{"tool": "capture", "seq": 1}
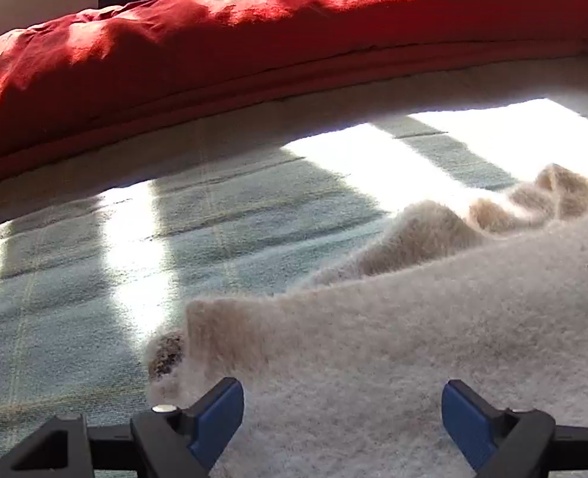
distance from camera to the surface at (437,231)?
26.2 centimetres
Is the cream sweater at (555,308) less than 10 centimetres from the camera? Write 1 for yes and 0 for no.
0
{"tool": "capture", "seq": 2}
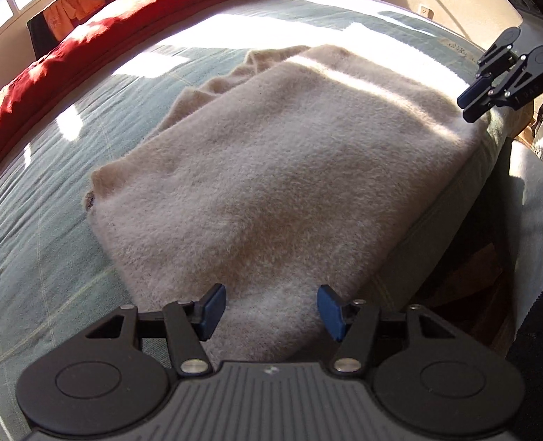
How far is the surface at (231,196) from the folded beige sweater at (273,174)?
3.8 centimetres
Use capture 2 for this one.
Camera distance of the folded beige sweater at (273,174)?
20.6 centimetres
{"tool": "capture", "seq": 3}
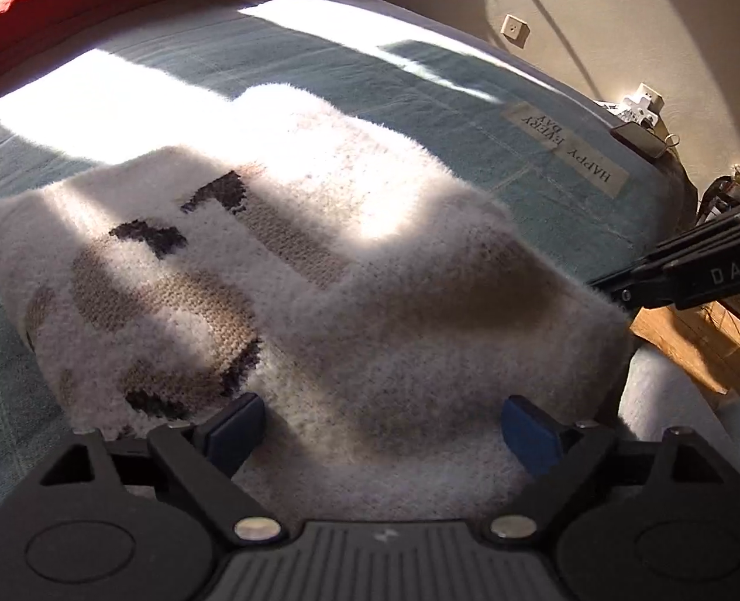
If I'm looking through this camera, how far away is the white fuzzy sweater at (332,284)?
17.0 centimetres
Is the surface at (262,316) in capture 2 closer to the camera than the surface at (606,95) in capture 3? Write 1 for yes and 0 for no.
1
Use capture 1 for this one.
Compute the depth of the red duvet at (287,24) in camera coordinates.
49.0 centimetres
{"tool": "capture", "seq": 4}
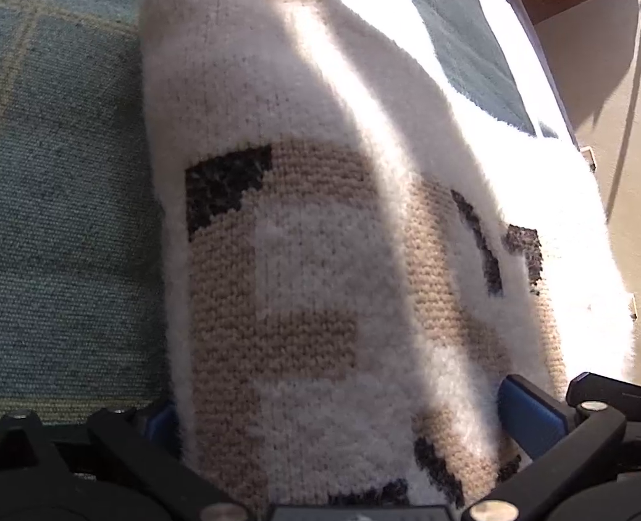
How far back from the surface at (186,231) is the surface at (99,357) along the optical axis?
2.1 centimetres
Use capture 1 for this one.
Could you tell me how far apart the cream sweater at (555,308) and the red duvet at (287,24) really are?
44.3 centimetres
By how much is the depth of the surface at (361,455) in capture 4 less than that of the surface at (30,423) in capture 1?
10.7 centimetres
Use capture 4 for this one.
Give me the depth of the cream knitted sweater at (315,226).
11.1 centimetres
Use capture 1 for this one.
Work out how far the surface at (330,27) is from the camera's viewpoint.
49.9 centimetres
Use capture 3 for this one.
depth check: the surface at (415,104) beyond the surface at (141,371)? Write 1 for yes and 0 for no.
1
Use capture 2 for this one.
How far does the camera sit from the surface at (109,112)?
39.1 centimetres
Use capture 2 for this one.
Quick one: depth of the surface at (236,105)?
26.2 centimetres
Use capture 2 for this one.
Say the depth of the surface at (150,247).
19.0 centimetres
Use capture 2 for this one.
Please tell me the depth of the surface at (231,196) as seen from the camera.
20.2 centimetres
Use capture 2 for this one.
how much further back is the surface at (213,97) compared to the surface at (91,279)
8.3 centimetres
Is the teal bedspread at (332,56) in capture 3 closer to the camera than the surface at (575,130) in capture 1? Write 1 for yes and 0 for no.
0
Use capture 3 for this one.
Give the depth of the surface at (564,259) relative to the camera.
32.5 centimetres
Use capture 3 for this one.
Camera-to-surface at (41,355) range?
15.3 centimetres
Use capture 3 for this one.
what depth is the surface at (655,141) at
54.0 centimetres
